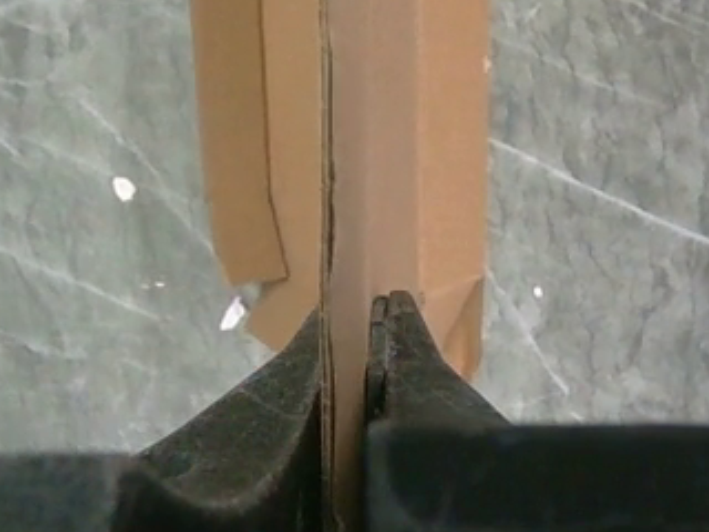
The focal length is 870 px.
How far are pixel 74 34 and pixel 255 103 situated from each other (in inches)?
3.28

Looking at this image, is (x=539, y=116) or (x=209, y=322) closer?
(x=539, y=116)

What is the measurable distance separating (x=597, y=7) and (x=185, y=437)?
0.982 ft

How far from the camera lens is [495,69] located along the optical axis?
34.7 centimetres

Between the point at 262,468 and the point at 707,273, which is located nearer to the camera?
the point at 262,468

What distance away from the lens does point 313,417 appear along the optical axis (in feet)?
0.299

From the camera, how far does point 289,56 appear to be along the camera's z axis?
33.2cm

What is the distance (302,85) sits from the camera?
33.5 centimetres

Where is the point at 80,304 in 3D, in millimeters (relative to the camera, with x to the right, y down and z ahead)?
(-120, 16, 391)

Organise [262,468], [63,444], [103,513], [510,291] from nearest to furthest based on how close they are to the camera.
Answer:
[103,513] < [262,468] < [510,291] < [63,444]

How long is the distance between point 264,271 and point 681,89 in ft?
0.614

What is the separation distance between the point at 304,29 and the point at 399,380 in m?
0.245

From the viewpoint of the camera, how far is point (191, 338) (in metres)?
0.389

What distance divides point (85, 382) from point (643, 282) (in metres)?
0.248

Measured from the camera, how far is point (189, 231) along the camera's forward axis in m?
0.378

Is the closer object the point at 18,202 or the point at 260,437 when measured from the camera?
the point at 260,437

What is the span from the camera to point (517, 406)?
381mm

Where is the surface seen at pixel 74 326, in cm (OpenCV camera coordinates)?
(-12.3, 2.6, 39.4)

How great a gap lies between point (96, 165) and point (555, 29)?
20.0cm

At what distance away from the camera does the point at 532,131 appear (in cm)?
35.2

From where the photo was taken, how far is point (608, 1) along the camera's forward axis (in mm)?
336

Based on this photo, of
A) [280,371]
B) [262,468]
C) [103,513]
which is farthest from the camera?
[280,371]

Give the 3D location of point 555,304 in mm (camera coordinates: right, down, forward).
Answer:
(85, 16, 369)
